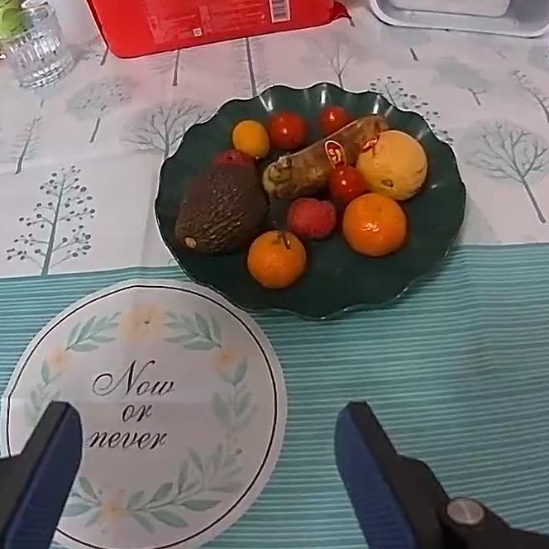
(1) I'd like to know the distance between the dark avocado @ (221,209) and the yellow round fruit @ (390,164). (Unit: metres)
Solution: The yellow round fruit @ (390,164) lies at a distance from the dark avocado @ (221,209) of about 0.13 m.
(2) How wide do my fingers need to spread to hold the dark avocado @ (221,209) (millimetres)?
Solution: The width of the dark avocado @ (221,209) is 62 mm.
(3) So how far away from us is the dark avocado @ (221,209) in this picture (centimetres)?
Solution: The estimated depth of the dark avocado @ (221,209) from the camera is 34 cm.
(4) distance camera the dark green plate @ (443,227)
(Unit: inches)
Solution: The z-distance from the camera to the dark green plate @ (443,227) is 13 in.
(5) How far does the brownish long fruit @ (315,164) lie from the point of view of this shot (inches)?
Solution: The brownish long fruit @ (315,164) sits 14 in from the camera.
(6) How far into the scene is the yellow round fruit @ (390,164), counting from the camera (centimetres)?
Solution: The depth of the yellow round fruit @ (390,164) is 34 cm.
